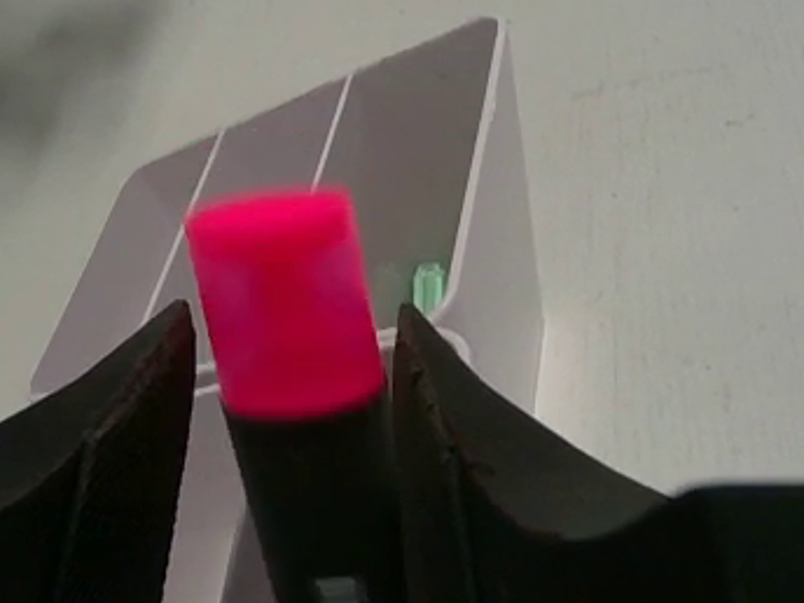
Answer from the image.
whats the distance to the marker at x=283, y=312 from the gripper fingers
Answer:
1.9 centimetres
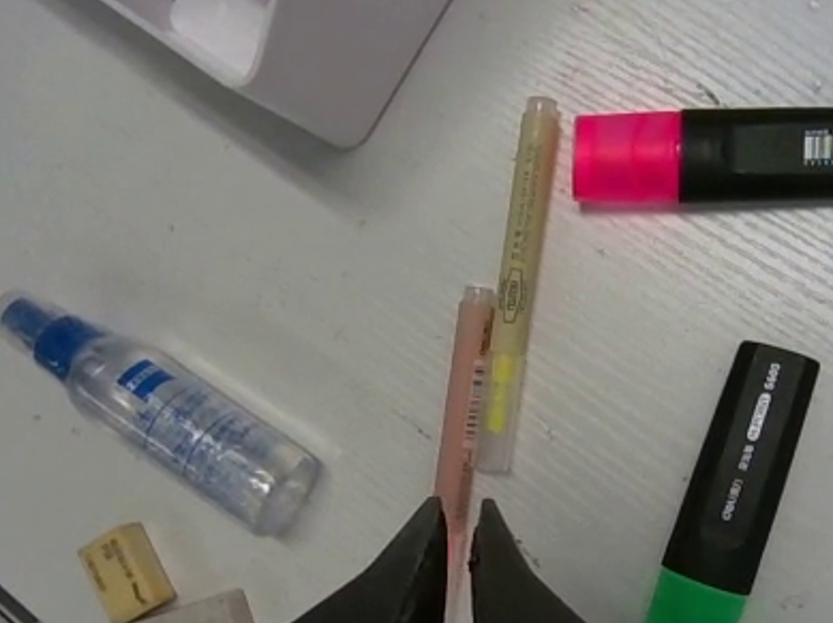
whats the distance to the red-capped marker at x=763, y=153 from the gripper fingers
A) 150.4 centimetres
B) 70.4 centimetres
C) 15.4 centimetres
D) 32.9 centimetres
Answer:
C) 15.4 centimetres
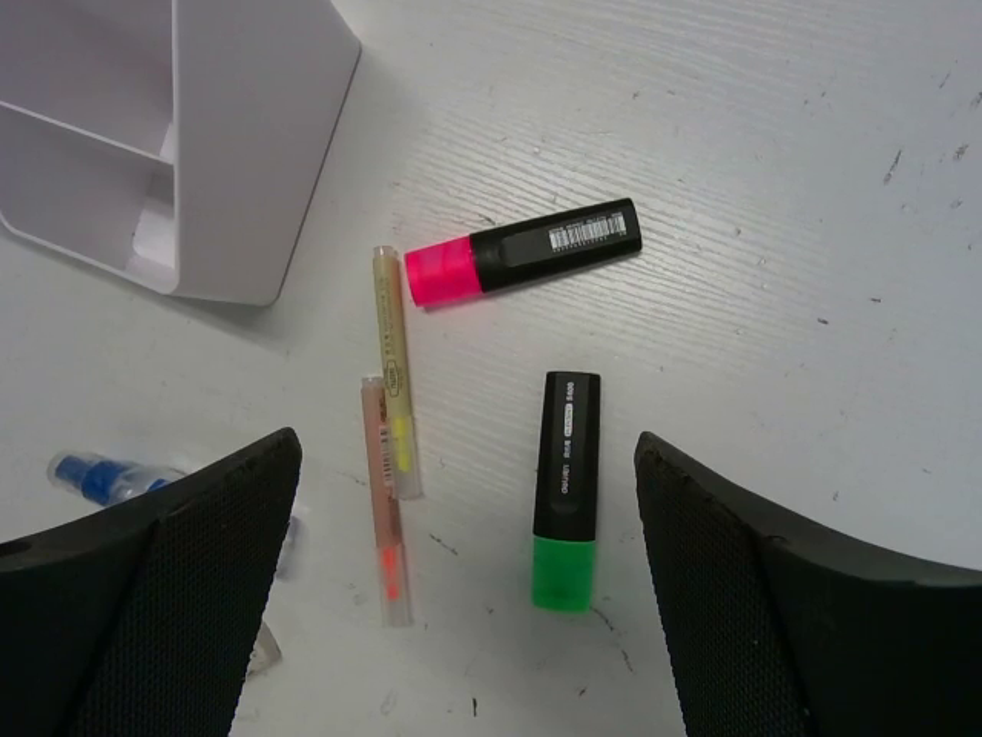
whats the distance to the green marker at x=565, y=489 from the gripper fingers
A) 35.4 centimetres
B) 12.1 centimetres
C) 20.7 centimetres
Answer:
B) 12.1 centimetres
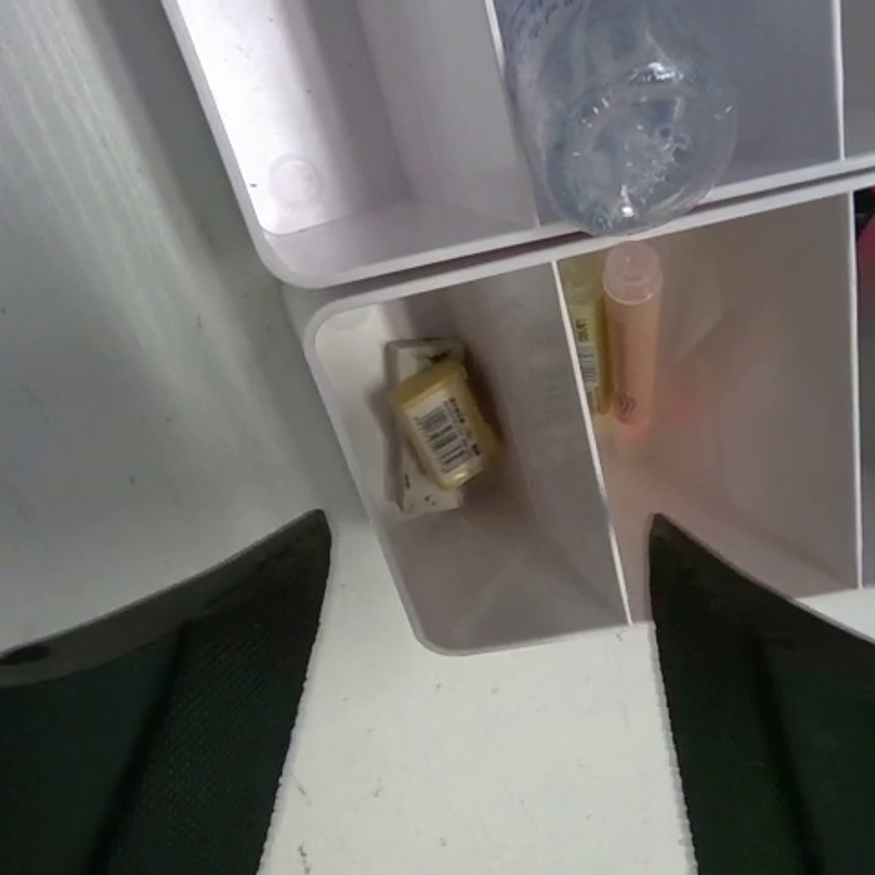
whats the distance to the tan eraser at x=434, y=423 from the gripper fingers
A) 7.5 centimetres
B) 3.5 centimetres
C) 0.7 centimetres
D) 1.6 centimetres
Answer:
A) 7.5 centimetres
